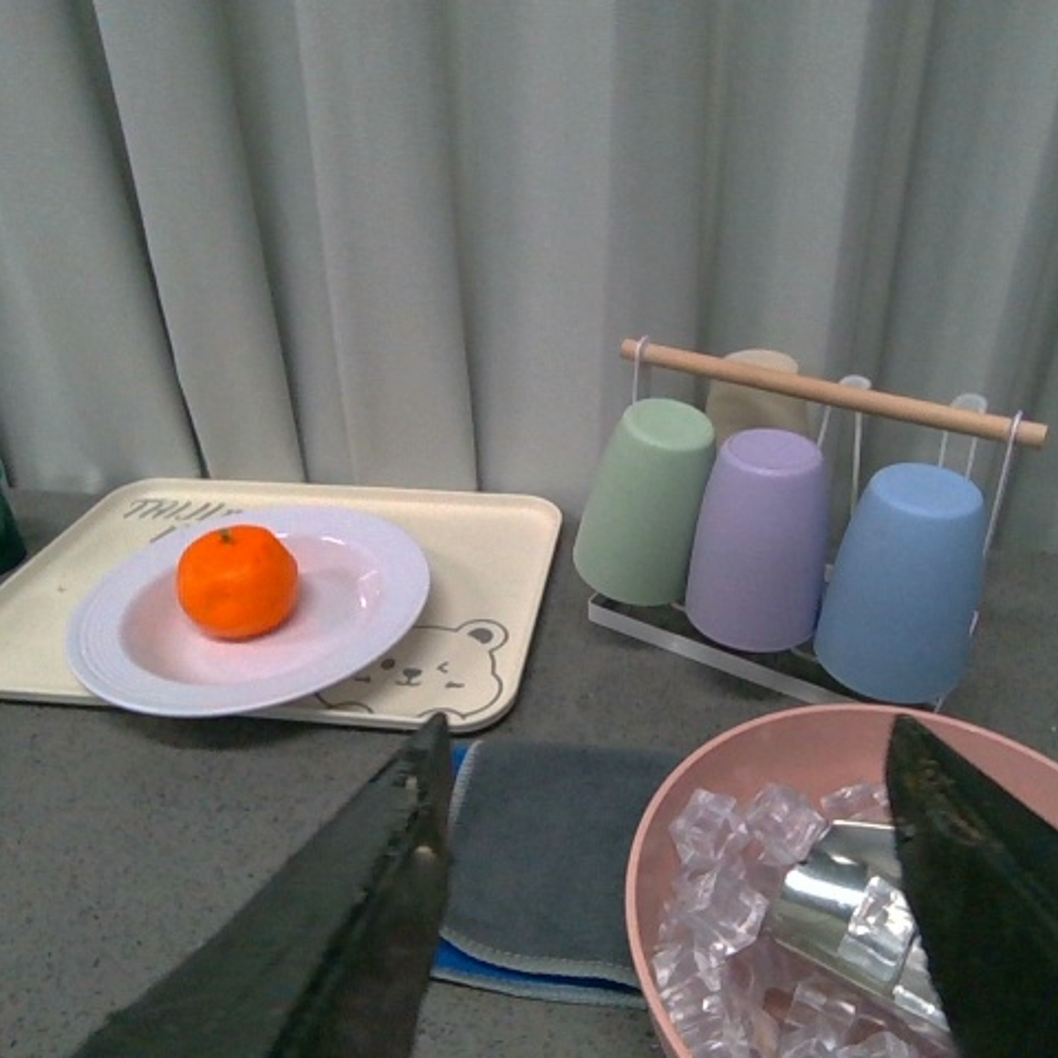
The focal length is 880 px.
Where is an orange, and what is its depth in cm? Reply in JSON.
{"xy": [239, 578], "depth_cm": 54.8}
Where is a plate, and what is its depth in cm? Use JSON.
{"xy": [135, 651], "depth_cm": 52.9}
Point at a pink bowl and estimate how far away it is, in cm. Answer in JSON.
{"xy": [816, 750], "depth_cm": 38.0}
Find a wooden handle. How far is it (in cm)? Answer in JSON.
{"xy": [871, 402], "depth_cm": 49.4}
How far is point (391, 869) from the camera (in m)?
0.077
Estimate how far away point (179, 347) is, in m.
0.659
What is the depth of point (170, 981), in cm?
6.1
